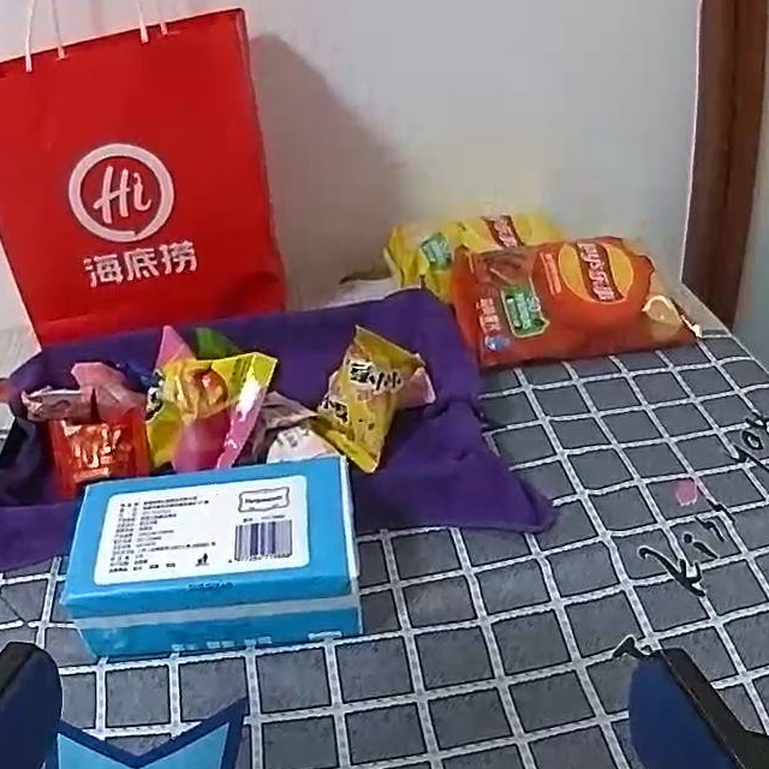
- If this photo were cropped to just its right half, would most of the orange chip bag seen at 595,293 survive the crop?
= yes
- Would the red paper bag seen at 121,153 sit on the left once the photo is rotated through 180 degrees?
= no
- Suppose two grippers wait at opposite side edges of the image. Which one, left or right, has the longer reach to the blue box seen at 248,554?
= right
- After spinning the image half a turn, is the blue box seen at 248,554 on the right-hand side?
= yes
